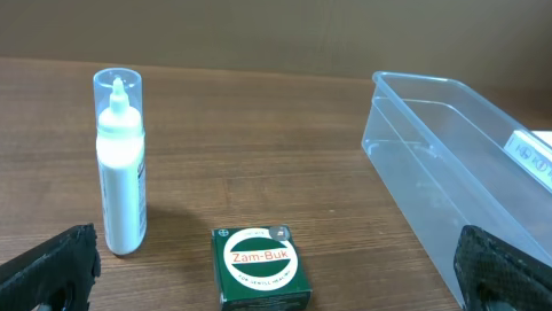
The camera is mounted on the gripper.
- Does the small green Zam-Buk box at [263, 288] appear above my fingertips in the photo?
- No.
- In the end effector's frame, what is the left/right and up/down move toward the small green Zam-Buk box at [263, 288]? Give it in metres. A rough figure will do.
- In the end effector's frame, pointing the fingers straight at the small green Zam-Buk box at [263, 288] calls for a shift of 0.01 m to the left and 0.15 m down.
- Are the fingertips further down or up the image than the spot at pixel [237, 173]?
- The fingertips are further down in the image.
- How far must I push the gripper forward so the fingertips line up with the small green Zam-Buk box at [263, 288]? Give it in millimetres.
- Counting only the direction the gripper points, the small green Zam-Buk box at [263, 288] is ahead of the jaw tips by 106 mm.
